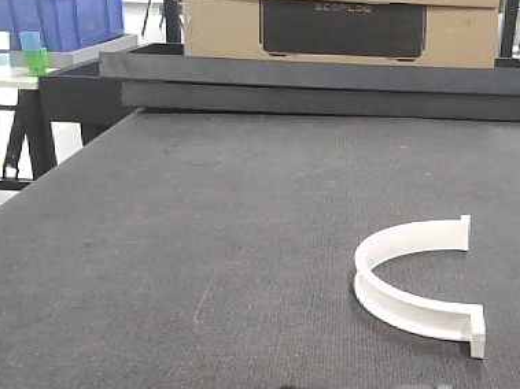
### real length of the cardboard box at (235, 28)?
approximately 468mm

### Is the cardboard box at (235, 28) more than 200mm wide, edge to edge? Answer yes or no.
no

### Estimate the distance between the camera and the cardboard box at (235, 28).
approximately 1020mm

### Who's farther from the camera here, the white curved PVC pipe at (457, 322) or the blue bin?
the blue bin

